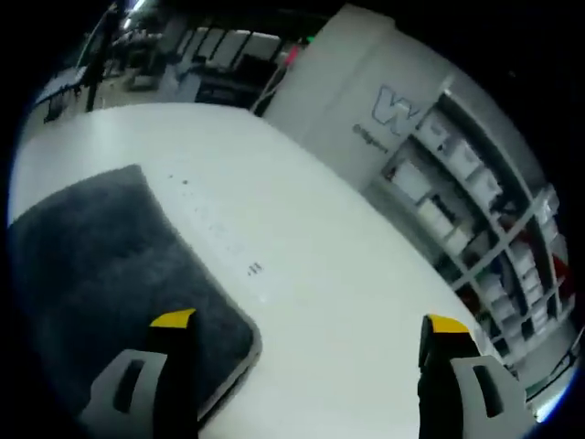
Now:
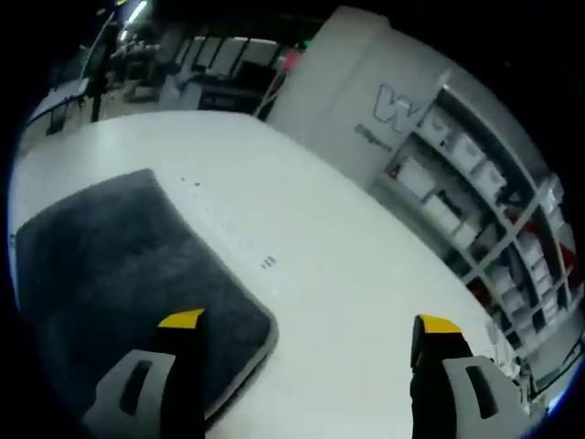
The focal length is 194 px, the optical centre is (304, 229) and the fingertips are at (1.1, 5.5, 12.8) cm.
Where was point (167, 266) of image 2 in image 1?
[152, 271]
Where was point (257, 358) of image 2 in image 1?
[239, 370]
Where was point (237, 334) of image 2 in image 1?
[220, 344]
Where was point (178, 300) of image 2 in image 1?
[163, 307]
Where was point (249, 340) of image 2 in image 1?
[233, 351]
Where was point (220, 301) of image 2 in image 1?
[205, 309]
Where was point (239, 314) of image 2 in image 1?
[223, 322]
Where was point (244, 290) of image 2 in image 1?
[227, 299]
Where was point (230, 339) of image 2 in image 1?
[215, 348]
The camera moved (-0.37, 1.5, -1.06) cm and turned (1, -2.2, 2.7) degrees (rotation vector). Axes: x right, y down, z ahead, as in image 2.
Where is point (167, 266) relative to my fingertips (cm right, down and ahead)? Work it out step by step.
In image 1: (152, 271)
Lens distortion: too large to triangulate
Depth by eye ≈ 17.8 cm
Right of the camera ≈ -15.5 cm
Down from the camera ≈ 4.3 cm
From the fingertips = (right, down, depth) - fingertips = (-15.5, 4.3, 17.8) - (1.1, 5.5, 12.8) = (-16.6, -1.2, 5.0) cm
Would the fingertips close on that exact spot? no
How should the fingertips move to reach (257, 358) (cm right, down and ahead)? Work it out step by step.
In image 1: (239, 370)
Lens distortion: too large to triangulate
Depth by eye ≈ 15.9 cm
Right of the camera ≈ -4.7 cm
Down from the camera ≈ 12.9 cm
From the fingertips = (right, down, depth) - fingertips = (-4.7, 12.9, 15.9) - (1.1, 5.5, 12.8) = (-5.8, 7.4, 3.1) cm
Would the fingertips close on that exact spot? no
